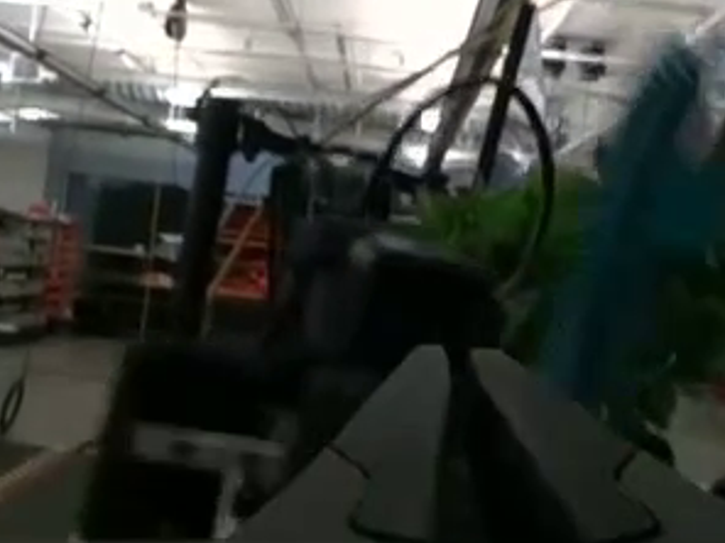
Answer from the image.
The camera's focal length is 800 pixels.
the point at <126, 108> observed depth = 546 cm
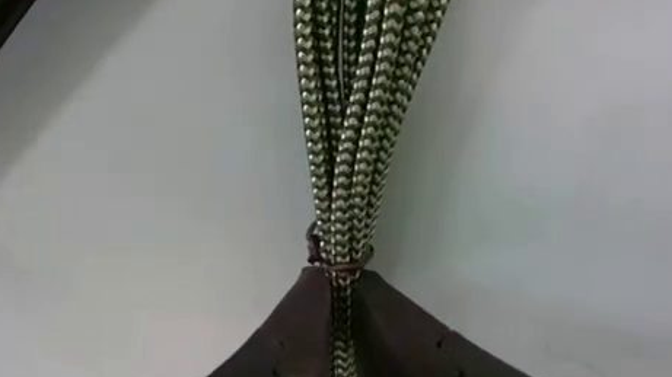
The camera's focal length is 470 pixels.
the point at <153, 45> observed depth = 11 cm
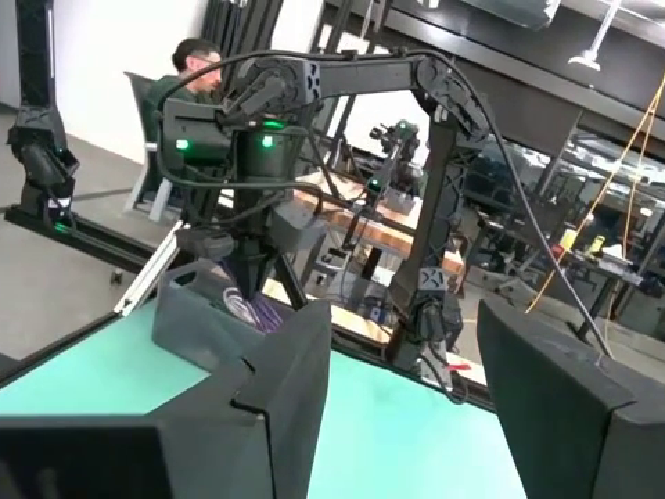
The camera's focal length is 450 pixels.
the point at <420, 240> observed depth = 62 cm
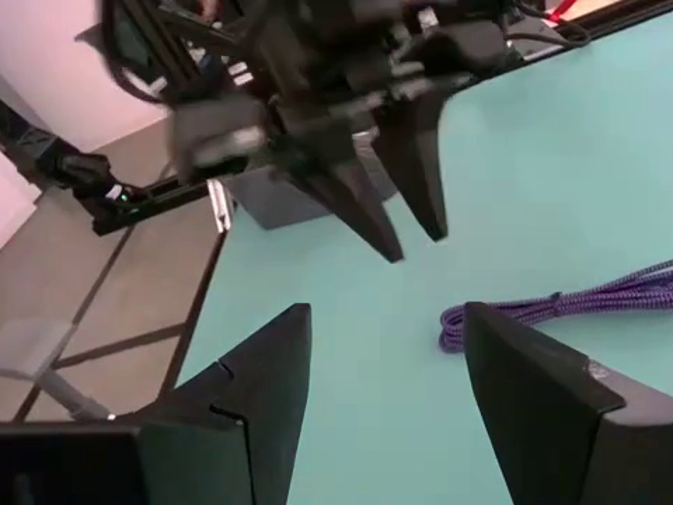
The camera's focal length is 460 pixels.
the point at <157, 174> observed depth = 317 cm
